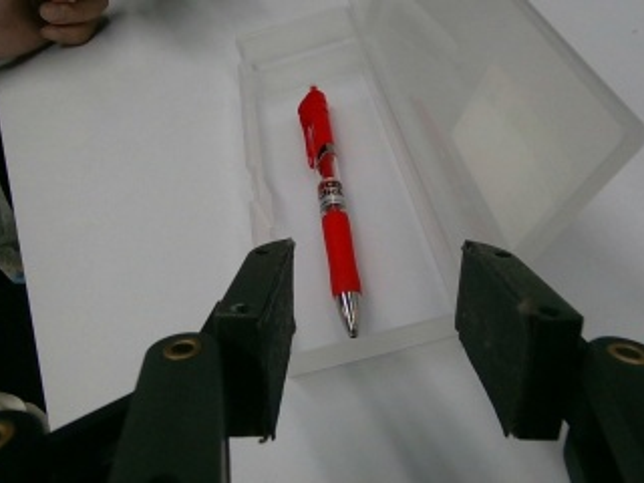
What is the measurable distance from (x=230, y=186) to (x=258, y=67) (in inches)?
3.94

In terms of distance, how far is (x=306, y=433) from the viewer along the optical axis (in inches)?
5.92

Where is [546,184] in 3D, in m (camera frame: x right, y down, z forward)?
(0.060, -0.015, 0.115)

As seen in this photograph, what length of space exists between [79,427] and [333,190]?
148mm

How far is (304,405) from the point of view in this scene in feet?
0.511

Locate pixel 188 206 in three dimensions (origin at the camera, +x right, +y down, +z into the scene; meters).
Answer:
(-0.068, -0.018, 0.225)

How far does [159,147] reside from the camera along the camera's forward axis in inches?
10.12

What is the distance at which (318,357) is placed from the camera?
15.6 centimetres

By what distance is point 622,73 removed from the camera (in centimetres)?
21.1

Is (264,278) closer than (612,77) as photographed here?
Yes

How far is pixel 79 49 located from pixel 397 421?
36.8cm

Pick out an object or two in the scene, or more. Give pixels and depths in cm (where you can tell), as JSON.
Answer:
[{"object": "red pen", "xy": [331, 206], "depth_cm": 19.1}, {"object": "clear box", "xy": [552, 129]}]

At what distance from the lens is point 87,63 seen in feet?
1.095

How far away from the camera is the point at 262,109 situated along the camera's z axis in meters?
0.255

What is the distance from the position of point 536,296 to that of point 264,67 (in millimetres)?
249

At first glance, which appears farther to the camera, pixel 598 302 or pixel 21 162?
pixel 21 162

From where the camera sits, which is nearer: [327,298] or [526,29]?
[526,29]

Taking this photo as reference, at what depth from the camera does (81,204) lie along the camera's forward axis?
24.4 centimetres
